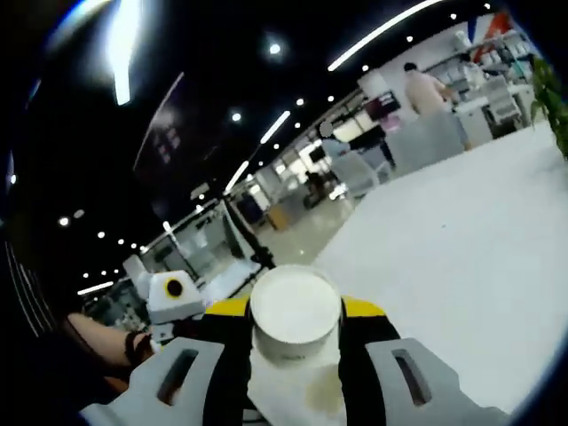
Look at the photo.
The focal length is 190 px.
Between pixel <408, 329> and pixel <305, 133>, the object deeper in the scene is pixel <305, 133>.
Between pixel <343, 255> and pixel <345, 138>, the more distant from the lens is pixel <345, 138>.
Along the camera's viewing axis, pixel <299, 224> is 16.8 feet out.
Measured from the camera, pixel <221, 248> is 18.2 feet away.
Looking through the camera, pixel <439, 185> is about 1.9 feet away.
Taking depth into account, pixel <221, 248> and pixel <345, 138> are 17.0 feet apart.
